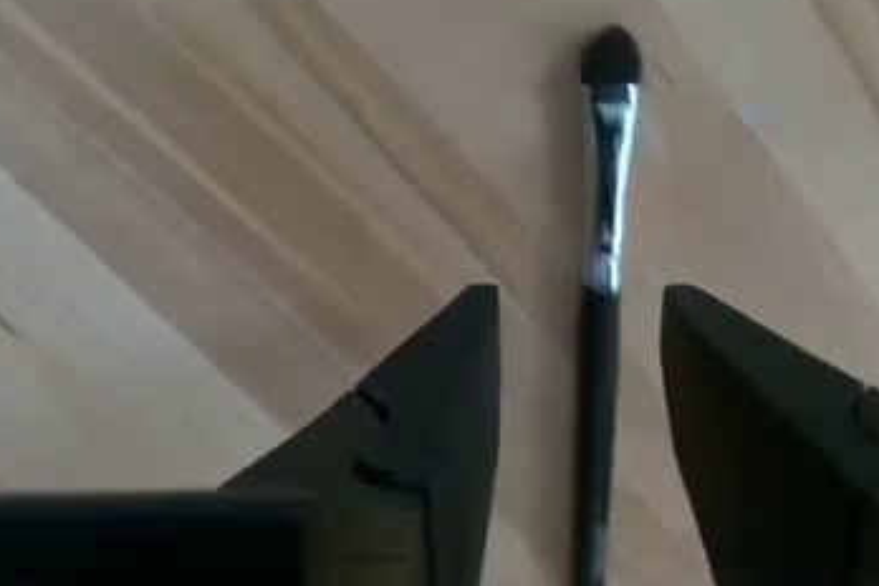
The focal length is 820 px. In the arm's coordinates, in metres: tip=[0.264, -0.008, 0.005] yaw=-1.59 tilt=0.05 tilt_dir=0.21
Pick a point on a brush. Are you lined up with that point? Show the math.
Brush: pixel (599, 261)
Where the gripper would land: (583, 263)
Gap right in the picture ~ 0.002 m
Gap up in the picture ~ 0.000 m
Picture right, in the arm's axes = (cos(yaw), sin(yaw)) = (cos(-1.59), sin(-1.59)) = (-0.019, -1.000)
Picture up, in the arm's axes = (-sin(yaw), cos(yaw)) = (1.000, -0.019)
Move = gap right * picture right + gap up * picture up = 0.002 * (-0.019, -1.000) + 0.000 * (1.000, -0.019) = (0.000, -0.002) m
Goal = tip + move = (0.264, -0.008) + (0.000, -0.002) = (0.264, -0.010) m
Length of the move = sqrt(0.000**2 + (-0.002)**2) = 0.002 m
Lined up (within 0.02 m)? 0.002 < 0.02, so yes
